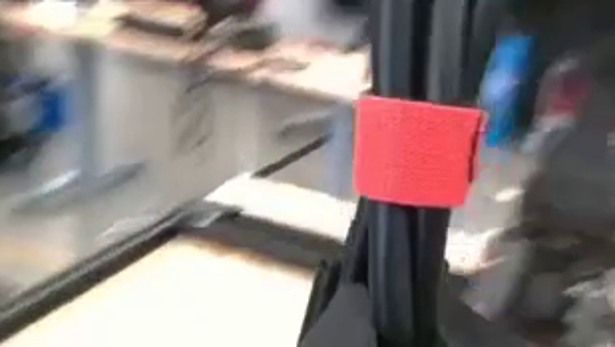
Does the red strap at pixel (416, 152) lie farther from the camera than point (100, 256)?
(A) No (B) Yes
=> A
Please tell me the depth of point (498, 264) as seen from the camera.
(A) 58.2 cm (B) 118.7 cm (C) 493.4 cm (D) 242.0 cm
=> A
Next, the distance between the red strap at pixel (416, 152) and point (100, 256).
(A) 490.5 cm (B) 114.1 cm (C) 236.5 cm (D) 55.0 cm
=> D
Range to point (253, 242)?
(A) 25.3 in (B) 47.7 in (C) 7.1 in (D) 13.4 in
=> A
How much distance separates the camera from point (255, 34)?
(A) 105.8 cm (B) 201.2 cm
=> B
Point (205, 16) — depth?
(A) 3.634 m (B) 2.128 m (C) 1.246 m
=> B
